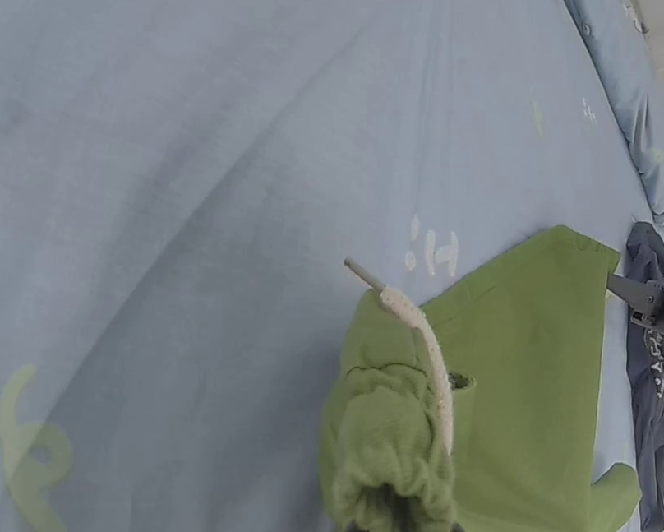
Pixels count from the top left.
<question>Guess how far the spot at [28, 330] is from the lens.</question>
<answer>approximately 115 mm</answer>
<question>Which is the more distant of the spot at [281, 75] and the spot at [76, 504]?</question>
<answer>the spot at [281, 75]</answer>
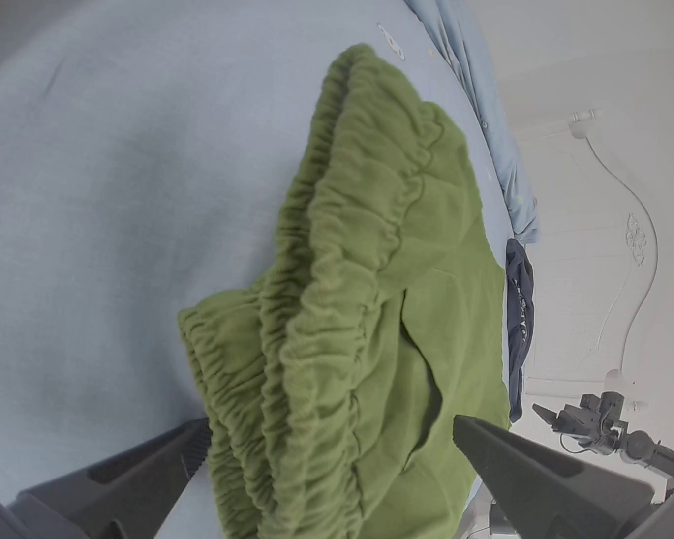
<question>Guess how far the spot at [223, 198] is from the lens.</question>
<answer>approximately 87 mm</answer>
